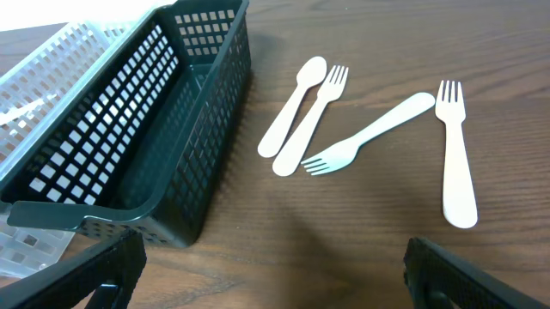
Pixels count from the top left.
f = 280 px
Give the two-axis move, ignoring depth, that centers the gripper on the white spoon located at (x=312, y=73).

Move 4.8 centimeters right and 1.8 centimeters up to align with the white spoon located at (x=312, y=73).

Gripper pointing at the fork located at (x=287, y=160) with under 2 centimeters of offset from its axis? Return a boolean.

False

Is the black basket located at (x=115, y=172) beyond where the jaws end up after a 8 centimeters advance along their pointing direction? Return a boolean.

True

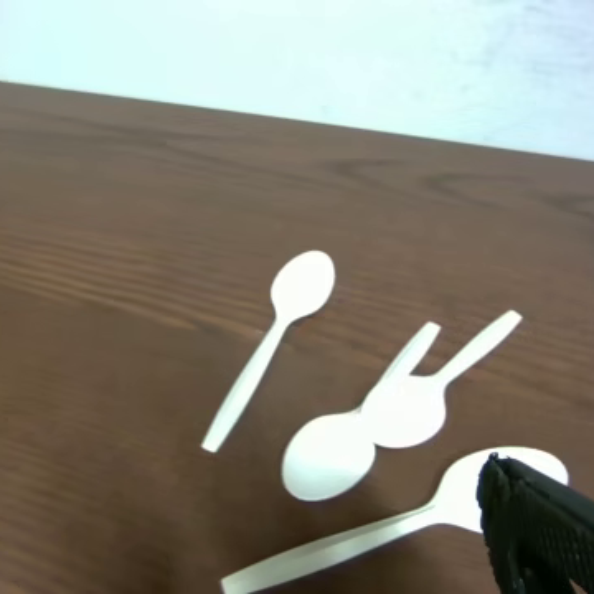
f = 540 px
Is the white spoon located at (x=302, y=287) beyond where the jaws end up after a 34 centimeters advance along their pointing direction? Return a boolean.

False

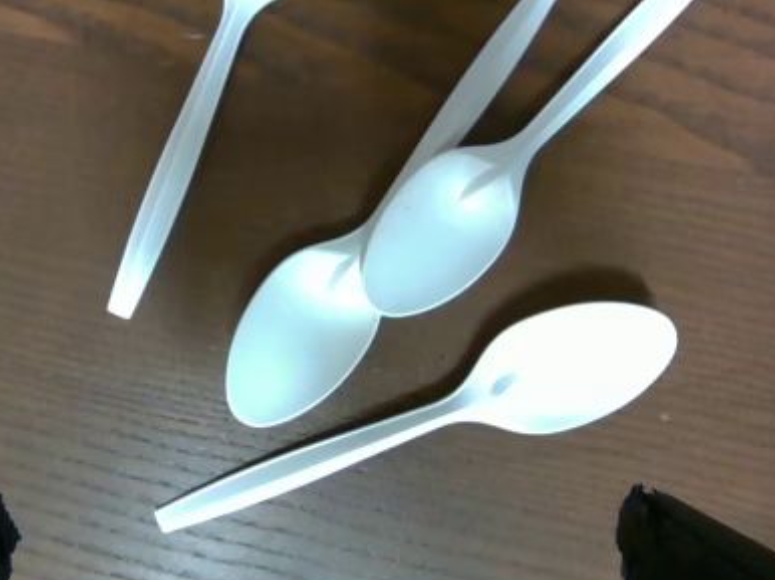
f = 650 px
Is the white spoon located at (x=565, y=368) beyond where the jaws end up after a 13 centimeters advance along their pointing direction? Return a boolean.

False

